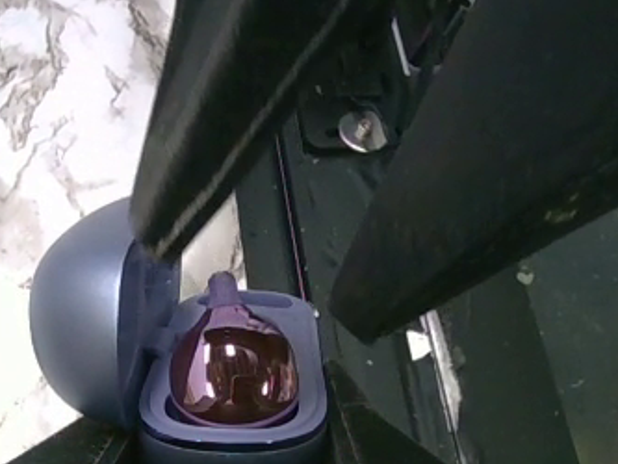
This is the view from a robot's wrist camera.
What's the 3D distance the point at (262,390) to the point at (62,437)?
2.7 cm.
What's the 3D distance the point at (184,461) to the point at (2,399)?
26.5 cm.
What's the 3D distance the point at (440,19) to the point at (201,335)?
42.4 cm.
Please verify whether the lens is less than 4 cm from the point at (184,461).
No.
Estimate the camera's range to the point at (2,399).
32.1 cm.
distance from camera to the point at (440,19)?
48.5 cm.
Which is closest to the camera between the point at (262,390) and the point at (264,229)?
The point at (262,390).
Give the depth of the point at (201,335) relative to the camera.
10.2 cm.
